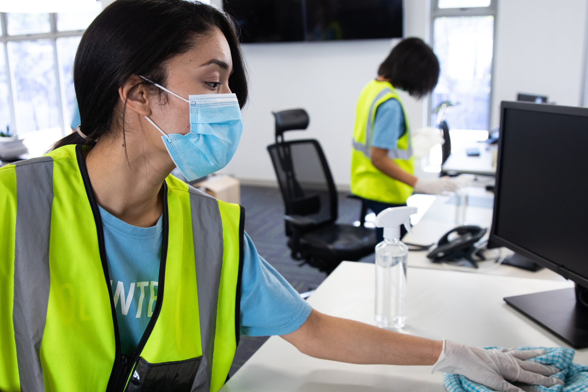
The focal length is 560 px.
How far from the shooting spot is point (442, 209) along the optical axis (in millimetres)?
2629

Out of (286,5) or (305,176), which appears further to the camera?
(286,5)

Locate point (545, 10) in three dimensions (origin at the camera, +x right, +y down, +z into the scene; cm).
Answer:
(245, -181, 568)

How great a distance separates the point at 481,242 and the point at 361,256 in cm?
92

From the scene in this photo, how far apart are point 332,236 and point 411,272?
1.29 metres

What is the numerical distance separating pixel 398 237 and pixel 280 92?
5.44 meters

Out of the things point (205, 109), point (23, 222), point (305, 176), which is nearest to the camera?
point (23, 222)

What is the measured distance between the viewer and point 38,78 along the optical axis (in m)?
8.57

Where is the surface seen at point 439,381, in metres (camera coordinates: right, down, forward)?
(0.28, 0.36, 1.09)

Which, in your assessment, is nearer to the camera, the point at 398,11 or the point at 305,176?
the point at 305,176

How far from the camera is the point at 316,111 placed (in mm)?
6476

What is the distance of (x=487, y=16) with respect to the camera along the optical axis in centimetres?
605

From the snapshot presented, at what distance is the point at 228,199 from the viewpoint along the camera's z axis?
4.75m

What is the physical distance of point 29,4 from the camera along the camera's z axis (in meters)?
3.68

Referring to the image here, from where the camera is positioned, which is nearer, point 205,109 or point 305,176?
point 205,109

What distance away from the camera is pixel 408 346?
44.0 inches

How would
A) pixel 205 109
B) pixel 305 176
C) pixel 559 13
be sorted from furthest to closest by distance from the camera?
pixel 559 13 → pixel 305 176 → pixel 205 109

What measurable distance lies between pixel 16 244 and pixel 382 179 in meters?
2.42

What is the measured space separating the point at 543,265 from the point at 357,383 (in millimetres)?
637

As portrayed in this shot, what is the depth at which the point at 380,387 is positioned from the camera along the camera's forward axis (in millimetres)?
1074

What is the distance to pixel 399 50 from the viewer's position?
9.86 ft

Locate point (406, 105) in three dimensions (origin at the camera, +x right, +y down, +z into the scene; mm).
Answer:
(1208, -973, 6144)

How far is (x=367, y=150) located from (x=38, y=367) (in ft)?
7.93
